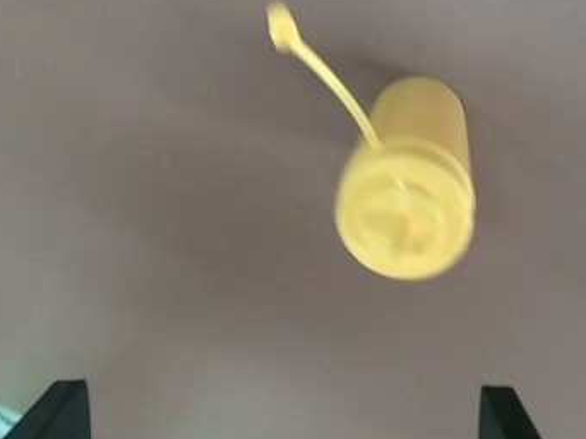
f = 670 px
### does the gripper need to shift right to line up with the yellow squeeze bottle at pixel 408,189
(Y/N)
Y

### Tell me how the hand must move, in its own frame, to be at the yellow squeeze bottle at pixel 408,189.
4.4 cm to the right / 3.0 cm up / 13.2 cm forward

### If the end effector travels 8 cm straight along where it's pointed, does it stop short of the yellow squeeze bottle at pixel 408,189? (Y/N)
Y

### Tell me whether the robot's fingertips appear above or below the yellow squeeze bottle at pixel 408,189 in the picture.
below

